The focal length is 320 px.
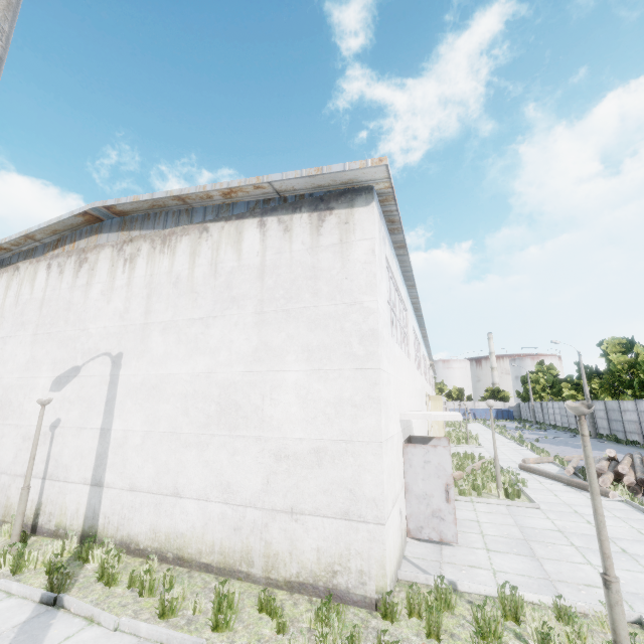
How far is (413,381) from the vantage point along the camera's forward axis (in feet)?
43.2

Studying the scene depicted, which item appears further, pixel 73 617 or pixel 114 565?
pixel 114 565

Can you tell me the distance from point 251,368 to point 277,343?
0.82 m

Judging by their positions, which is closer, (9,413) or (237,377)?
(237,377)

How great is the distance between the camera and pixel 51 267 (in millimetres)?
10562

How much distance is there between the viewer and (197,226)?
8.69 m

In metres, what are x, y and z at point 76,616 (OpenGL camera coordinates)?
(-3.86, -4.64, -5.08)

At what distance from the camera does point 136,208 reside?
934 cm

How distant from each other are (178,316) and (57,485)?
5.35 m

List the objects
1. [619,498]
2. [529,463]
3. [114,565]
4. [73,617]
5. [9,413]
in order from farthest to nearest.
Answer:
[529,463], [619,498], [9,413], [114,565], [73,617]

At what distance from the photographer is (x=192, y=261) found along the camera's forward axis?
846 centimetres

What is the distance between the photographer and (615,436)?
2948 cm

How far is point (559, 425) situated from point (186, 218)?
56.2m

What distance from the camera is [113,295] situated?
30.2 ft

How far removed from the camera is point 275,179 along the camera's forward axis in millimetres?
7348

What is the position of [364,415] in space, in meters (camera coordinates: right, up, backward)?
(0.80, -1.75, -6.04)

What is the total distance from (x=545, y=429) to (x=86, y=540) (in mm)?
51019

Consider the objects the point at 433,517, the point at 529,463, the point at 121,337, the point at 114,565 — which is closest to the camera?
the point at 114,565

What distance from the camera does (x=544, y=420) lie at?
53.2 metres

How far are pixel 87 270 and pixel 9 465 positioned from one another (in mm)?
5902

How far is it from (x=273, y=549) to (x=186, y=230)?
782 cm

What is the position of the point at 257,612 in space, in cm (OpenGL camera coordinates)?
(-105, -470, -521)
